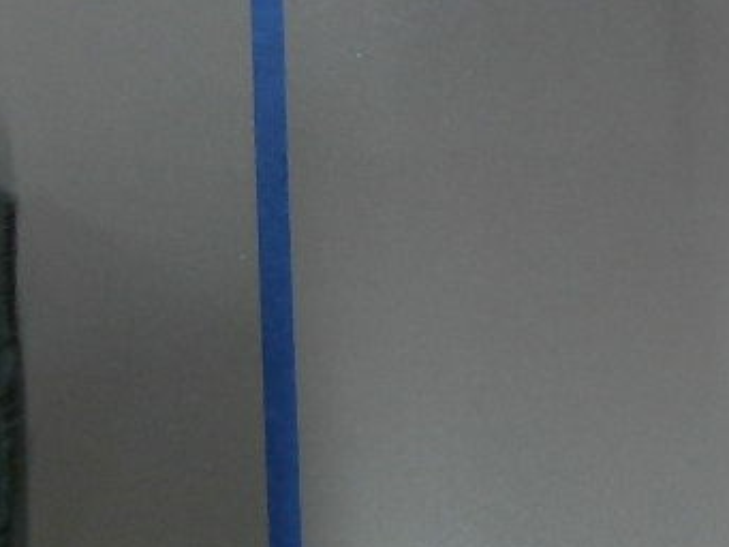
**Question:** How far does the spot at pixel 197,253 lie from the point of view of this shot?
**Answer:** 0.307 m.

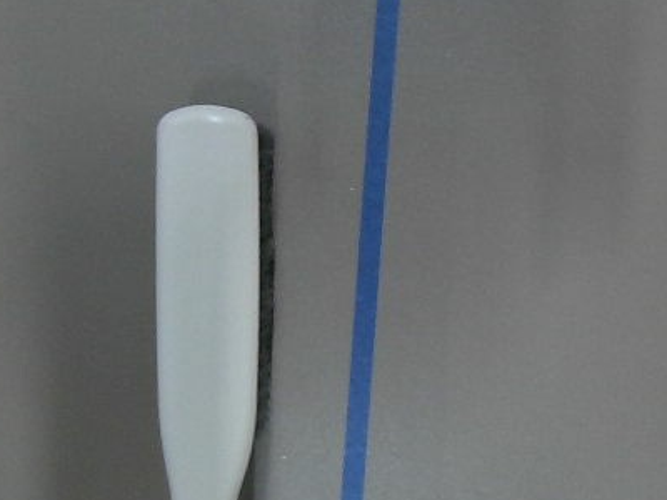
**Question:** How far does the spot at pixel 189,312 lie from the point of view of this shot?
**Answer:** 0.304 m.

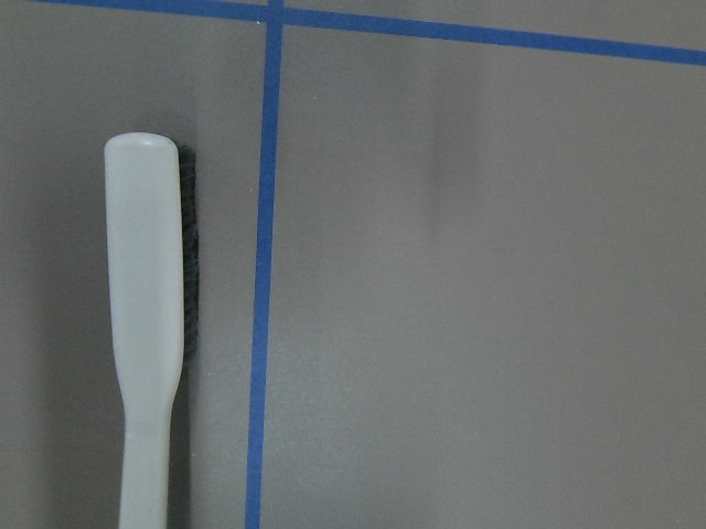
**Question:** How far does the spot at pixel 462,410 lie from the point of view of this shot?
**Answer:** 0.353 m.

